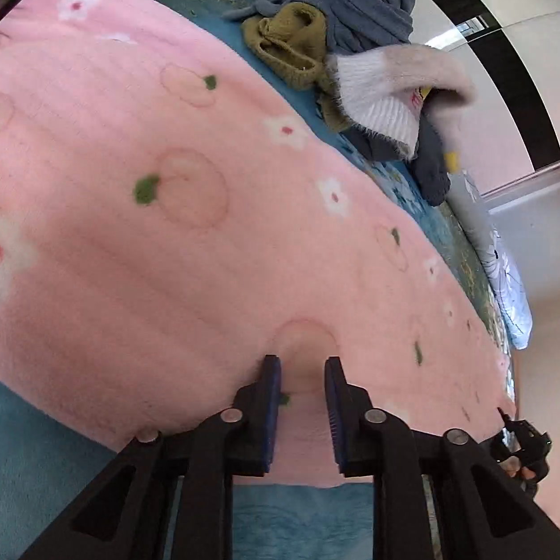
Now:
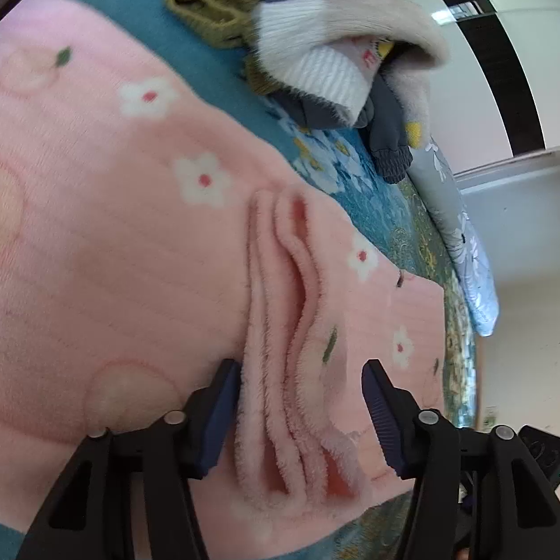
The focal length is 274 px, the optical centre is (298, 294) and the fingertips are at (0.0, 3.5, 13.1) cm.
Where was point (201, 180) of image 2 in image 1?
[333, 197]
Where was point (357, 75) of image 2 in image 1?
[411, 117]
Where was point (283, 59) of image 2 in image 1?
[360, 106]
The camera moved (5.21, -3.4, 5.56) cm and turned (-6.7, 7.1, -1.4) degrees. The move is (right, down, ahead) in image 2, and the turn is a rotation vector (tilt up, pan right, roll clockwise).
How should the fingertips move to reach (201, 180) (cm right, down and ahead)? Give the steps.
In image 1: (333, 197)
Lens distortion: too large to triangulate
Depth by eye: about 12.5 cm
Right of the camera: about -4.9 cm
Down from the camera: about -5.8 cm
From the fingertips = (right, down, depth) - fingertips = (-4.9, -5.8, 12.5) - (0.0, 3.5, 13.1) = (-4.9, -9.3, -0.6) cm
If I closed now, would that point be between the fingertips? no
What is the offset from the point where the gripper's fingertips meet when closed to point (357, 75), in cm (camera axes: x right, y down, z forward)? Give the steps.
In image 1: (411, 117)
Lens distortion: too large to triangulate
Depth by eye: about 18.6 cm
Right of the camera: about 5.3 cm
Down from the camera: about -20.0 cm
From the fingertips = (right, down, depth) - fingertips = (5.3, -20.0, 18.6) - (0.0, 3.5, 13.1) = (5.3, -23.5, 5.5) cm
If I closed now, would that point be between the fingertips? no
